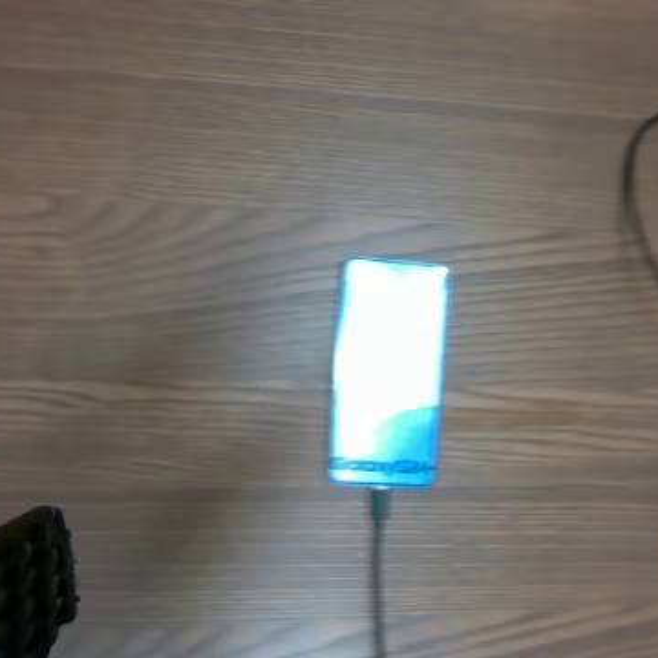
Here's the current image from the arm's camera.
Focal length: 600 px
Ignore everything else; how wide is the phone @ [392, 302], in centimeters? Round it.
8 centimeters
